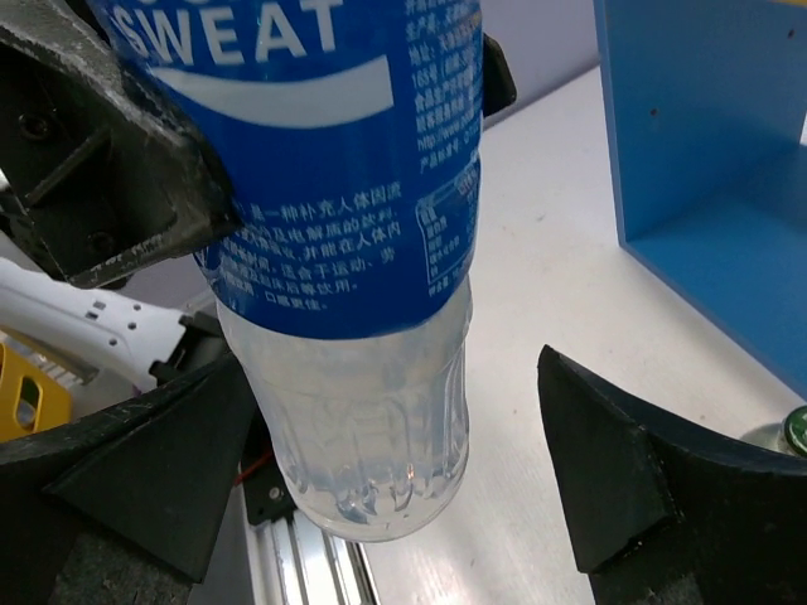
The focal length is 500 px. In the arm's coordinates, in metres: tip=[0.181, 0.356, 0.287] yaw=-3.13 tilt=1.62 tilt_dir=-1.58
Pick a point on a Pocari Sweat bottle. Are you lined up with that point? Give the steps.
Pocari Sweat bottle: at (337, 107)
Where the gripper would land if lowered vertically: (559, 584)
Error right in the image ≈ 0.031 m, ignoring height (the point only appears left of the landing spot because of the viewpoint)
Error up in the image ≈ -0.028 m, ignoring height (the point only appears above the landing spot because of the viewpoint)
Image right, in the arm's axes = (cos(yaw), sin(yaw)) = (cos(-3.13), sin(-3.13)) = (-1.000, -0.012)
Image up, in the arm's axes = (-sin(yaw), cos(yaw)) = (0.012, -1.000)
Move = error right × image right + error up × image up = 0.031 × (-1.000, -0.012) + (-0.028) × (0.012, -1.000) = (-0.031, 0.028) m
Target = tip + move = (0.181, 0.356) + (-0.031, 0.028) = (0.150, 0.384) m
Length of the move = √((-0.031)² + 0.028²) = 0.042 m
Lined up (within 0.02 m)? 0.042 ≥ 0.02, so no
